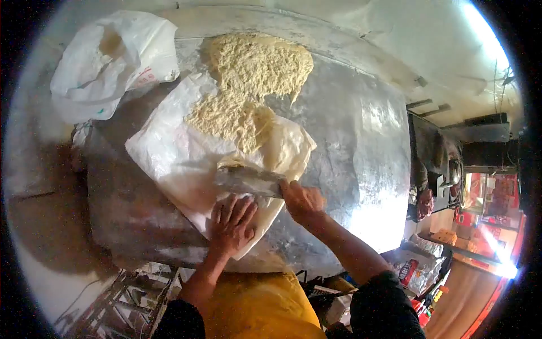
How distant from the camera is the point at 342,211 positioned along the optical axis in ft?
1.779

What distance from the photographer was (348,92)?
1.789ft

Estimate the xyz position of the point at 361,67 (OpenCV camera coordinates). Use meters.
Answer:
(0.396, -0.433, 0.544)

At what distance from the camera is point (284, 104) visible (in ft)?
1.670

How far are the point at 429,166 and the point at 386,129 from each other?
660 mm

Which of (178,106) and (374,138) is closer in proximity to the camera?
(178,106)

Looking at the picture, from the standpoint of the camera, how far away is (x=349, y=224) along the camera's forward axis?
0.549 m

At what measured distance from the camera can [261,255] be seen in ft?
1.585

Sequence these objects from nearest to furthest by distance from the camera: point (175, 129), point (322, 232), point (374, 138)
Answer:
point (322, 232) → point (175, 129) → point (374, 138)

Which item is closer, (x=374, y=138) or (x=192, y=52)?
(x=192, y=52)

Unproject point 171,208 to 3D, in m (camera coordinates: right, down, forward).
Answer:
(-0.278, 0.106, 0.444)

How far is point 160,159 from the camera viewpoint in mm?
382

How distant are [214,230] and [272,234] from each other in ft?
0.551

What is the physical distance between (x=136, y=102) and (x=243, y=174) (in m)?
0.442

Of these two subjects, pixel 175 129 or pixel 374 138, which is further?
pixel 374 138

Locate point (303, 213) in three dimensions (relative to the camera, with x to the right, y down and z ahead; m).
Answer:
(0.082, 0.092, 0.380)

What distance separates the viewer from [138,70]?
317 millimetres

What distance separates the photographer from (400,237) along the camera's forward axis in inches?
23.74

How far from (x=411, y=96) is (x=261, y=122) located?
85.7 cm

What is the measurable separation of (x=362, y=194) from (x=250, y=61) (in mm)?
586

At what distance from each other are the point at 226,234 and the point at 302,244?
1052 millimetres

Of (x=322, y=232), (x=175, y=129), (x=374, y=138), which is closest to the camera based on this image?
(x=322, y=232)

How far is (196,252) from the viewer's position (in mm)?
449
